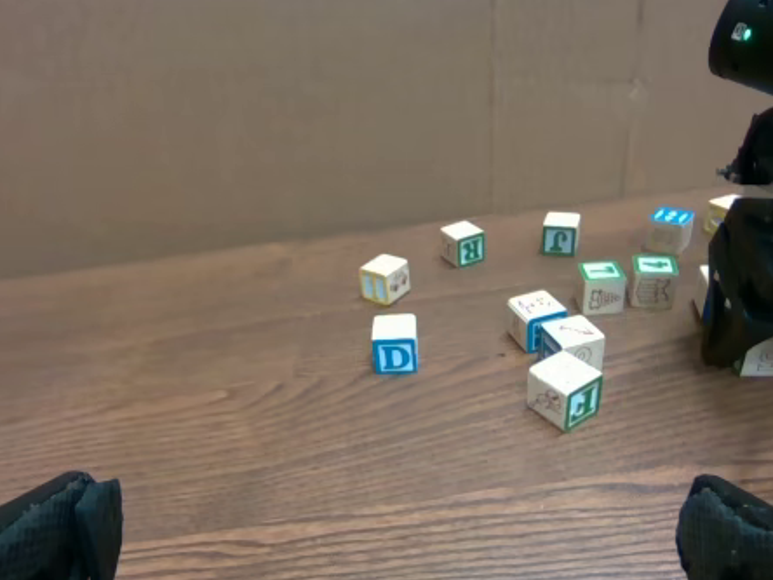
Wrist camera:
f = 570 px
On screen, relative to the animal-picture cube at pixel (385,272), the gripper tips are lower.
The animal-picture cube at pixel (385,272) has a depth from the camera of 18.2 inches.
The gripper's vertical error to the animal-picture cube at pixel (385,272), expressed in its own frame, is 4.2 inches down.
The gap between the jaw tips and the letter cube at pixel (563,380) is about 10.0 inches.
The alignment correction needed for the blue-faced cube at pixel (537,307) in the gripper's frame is 4.4 inches right and 4.0 inches down.
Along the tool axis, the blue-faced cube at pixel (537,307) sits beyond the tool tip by 11.2 inches.
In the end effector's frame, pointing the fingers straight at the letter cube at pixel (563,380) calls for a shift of 4.2 inches right and 4.3 inches down.
